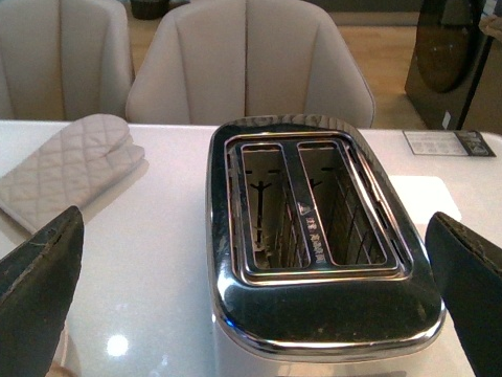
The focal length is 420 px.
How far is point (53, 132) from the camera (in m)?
0.766
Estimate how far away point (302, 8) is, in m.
0.868
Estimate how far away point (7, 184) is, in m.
0.583
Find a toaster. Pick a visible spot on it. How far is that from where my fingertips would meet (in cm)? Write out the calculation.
Where the fingertips would meet: at (252, 224), depth ~ 10.0 cm
Toaster: at (319, 221), depth ~ 30.9 cm
Ahead = object depth - fingertip depth = 30.9 - 10.0 = 20.9 cm
Right of the fingertips ~ 6.6 cm
Down from the fingertips ~ 4.5 cm
Distance = sqrt(ahead**2 + right**2 + down**2) = sqrt(20.9**2 + 6.6**2 + 4.5**2) = 22.4 cm
